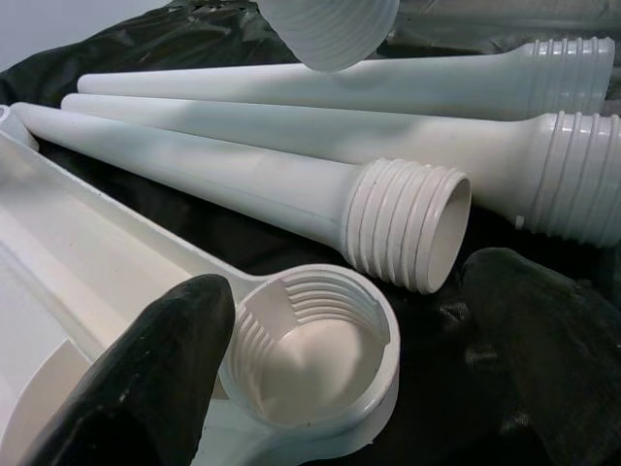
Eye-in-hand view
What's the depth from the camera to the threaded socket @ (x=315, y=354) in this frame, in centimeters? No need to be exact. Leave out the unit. 13
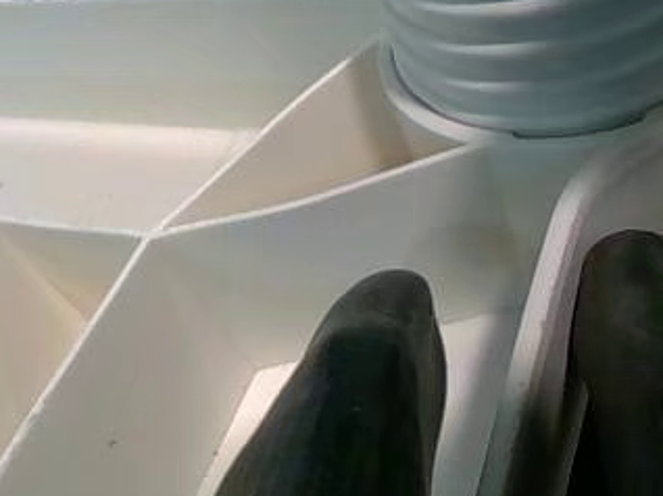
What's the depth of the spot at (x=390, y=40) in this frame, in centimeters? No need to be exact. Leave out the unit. 12
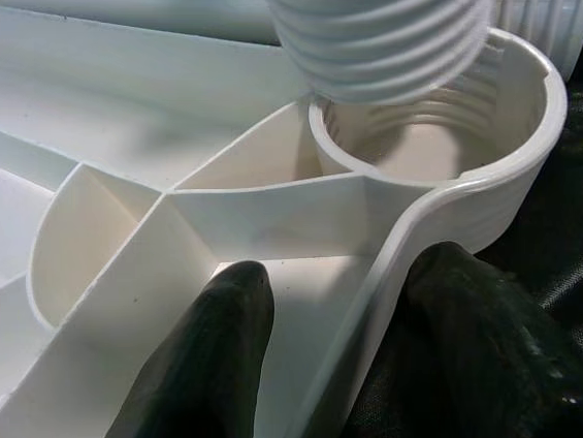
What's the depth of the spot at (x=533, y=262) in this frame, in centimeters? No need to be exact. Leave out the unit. 10
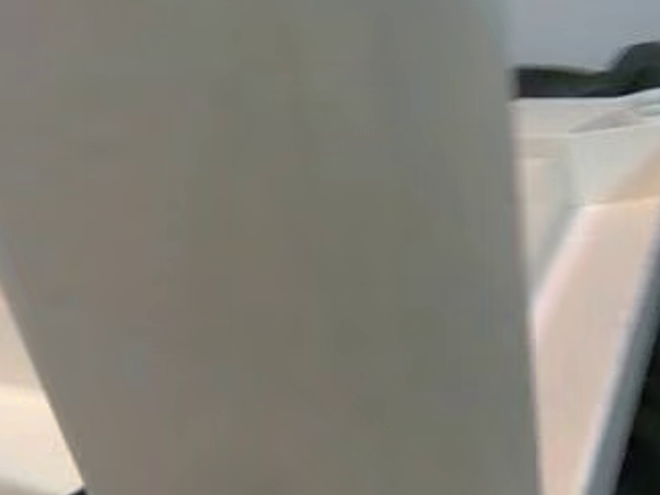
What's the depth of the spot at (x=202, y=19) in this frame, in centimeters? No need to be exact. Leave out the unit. 6
